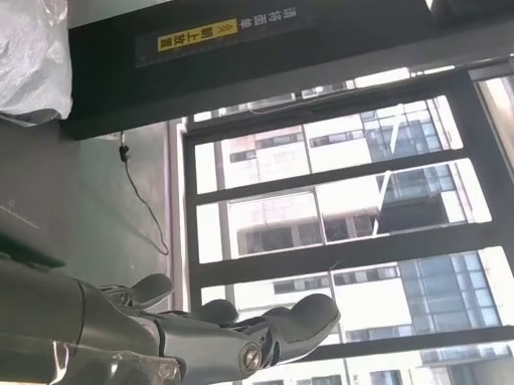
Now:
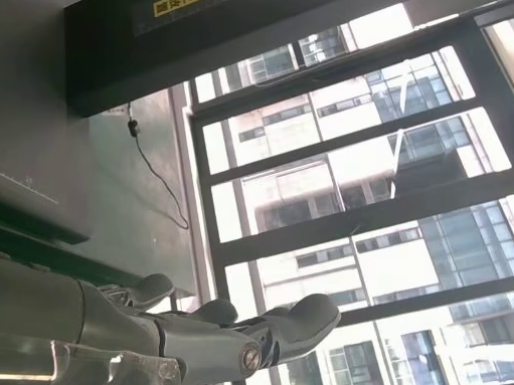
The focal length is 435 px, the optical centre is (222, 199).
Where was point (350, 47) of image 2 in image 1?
[348, 86]
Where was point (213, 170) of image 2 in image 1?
[201, 190]
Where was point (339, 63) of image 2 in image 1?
[336, 99]
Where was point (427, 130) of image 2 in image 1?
[415, 173]
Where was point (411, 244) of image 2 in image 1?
[389, 282]
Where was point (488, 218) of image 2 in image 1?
[465, 265]
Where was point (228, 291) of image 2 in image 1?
hidden
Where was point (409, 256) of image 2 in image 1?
[386, 294]
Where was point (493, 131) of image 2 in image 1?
[477, 182]
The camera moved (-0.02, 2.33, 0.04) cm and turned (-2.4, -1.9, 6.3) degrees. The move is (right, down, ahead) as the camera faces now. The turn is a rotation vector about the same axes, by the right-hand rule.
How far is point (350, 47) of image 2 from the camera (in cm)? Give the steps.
In image 1: (348, 86)
Lens distortion: small
Corrected for the turn = (348, 86) rotated by (2.4, 1.9, -6.3) degrees = (351, 51)
Parallax in y = 51 - 47 = 4 px, too small to triangulate
Estimated depth ≈ 374.2 cm
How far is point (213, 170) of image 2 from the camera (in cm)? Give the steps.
In image 1: (201, 190)
Lens distortion: small
Corrected for the turn = (201, 190) rotated by (2.4, 1.9, -6.3) degrees = (214, 173)
Parallax in y = 173 - 170 = 3 px, too small to triangulate
Estimated depth ≈ 369.2 cm
